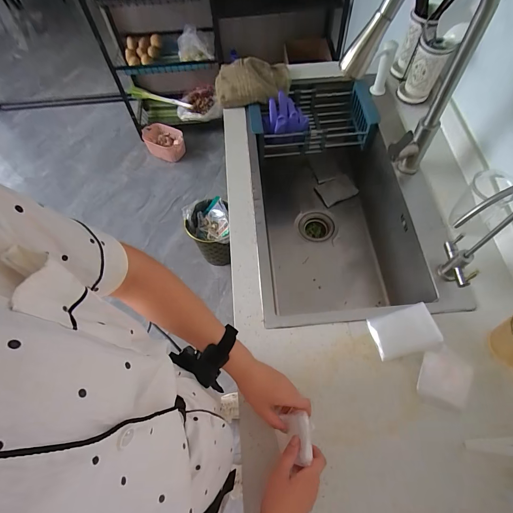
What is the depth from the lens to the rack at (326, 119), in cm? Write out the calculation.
Edge pixels: (248, 124), (377, 110)
Physical span across the view: about 38.5 cm
Span in pixels = sqrt((377 - 248)^2 + (124 - 110)^2) = 130 px
Focal length: about 300 px
Depth = focal length * physical span / span in pixels = 300 * 38.5 / 130 = 88.8 cm
